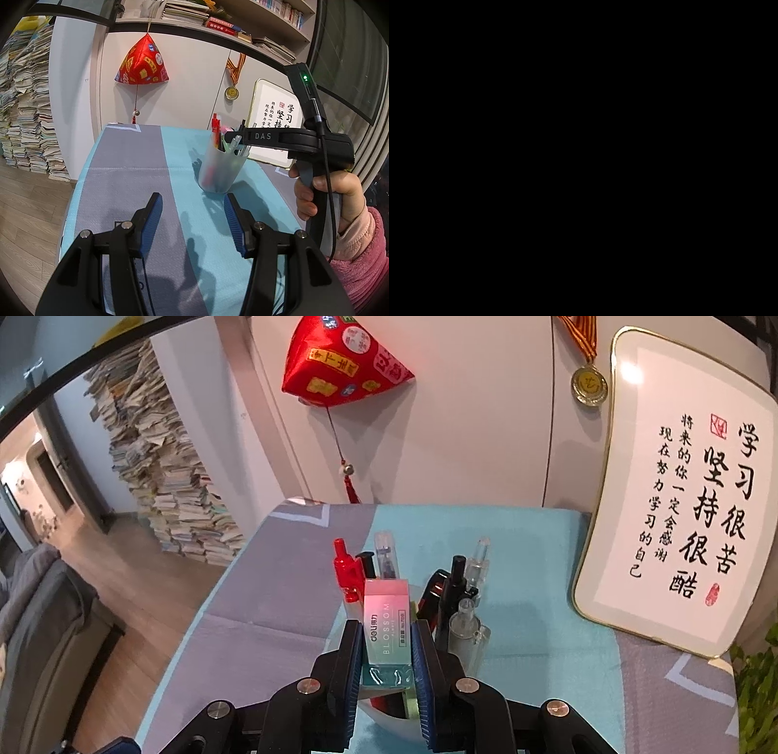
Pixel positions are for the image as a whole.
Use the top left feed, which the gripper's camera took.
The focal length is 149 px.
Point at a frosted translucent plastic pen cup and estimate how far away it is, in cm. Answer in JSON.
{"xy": [220, 170], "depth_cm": 24.4}
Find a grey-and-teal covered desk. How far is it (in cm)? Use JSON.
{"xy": [136, 170], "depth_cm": 27.6}
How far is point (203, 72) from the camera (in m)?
0.543
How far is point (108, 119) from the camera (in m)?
0.577
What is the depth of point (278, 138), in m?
0.118
